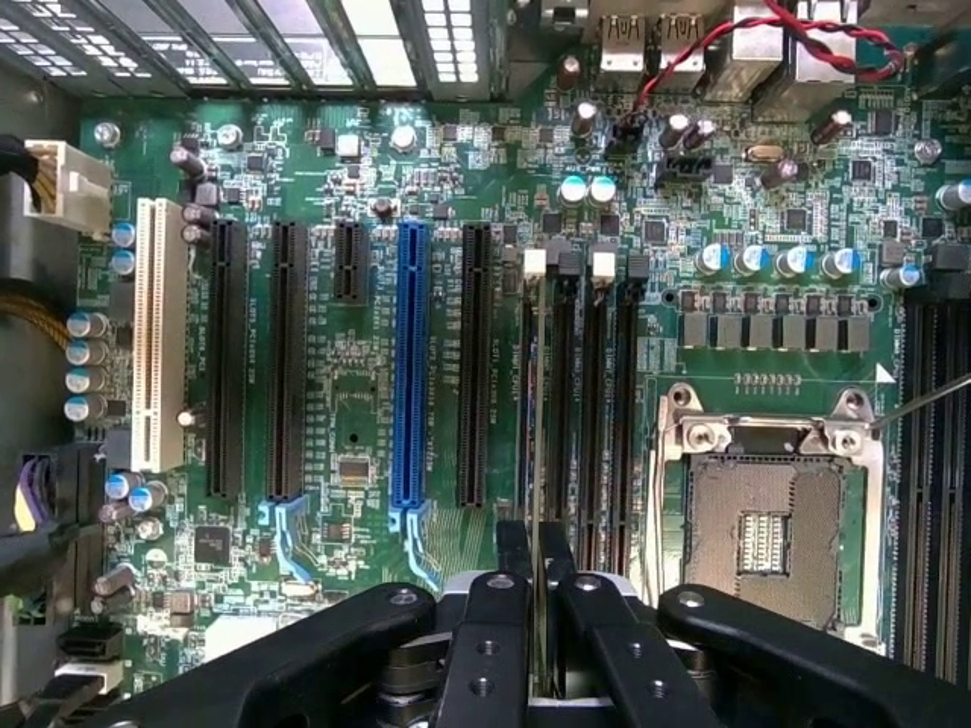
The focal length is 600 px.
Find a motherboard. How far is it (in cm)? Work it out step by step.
Location: (410, 326)
Edge pixels: (77, 394), (901, 350)
Apparent size = √((901 − 77)² + (394 − 350)²) = 825 px
Actual size ≈ 27.1 cm
Distance from the camera = focal length × actual size / apparent size = 600 × 27.1 / 825 = 19.7 cm
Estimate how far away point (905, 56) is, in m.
0.189
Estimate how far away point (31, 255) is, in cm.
19.0
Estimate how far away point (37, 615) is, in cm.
17.4
